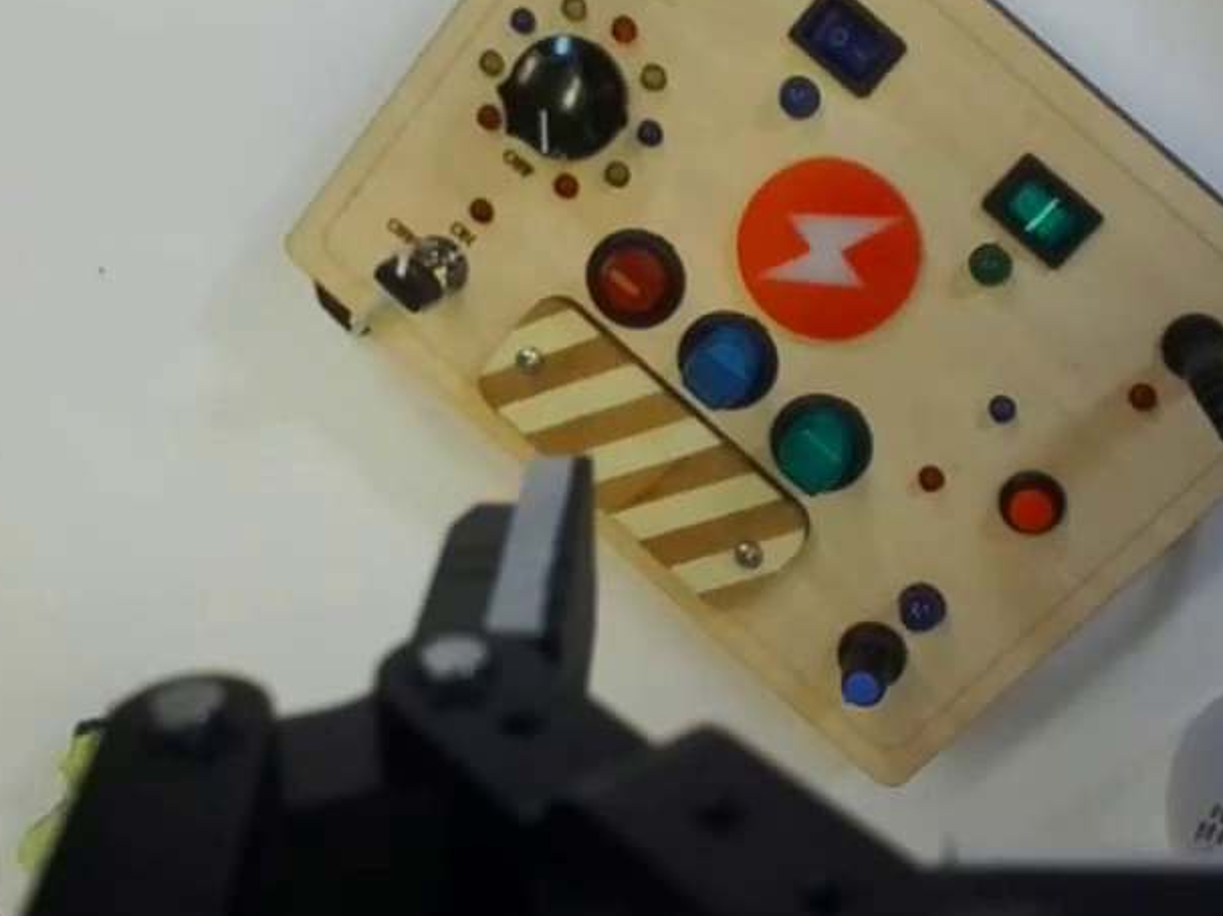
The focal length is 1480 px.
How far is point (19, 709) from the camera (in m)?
0.446
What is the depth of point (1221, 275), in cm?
30.1
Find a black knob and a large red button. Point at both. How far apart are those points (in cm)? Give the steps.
Black knob: at (564, 97), depth ≈ 31.9 cm
Large red button: at (824, 222), depth ≈ 31.3 cm
Gap across the image ≈ 6.2 cm
Depth gap = 31.9 − 31.3 = 0.6 cm
Straight-line distance = √(gap across the image² + depth gap²) = √(6.2² + 0.6²) = 6.2 cm
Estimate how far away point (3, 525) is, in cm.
43.1
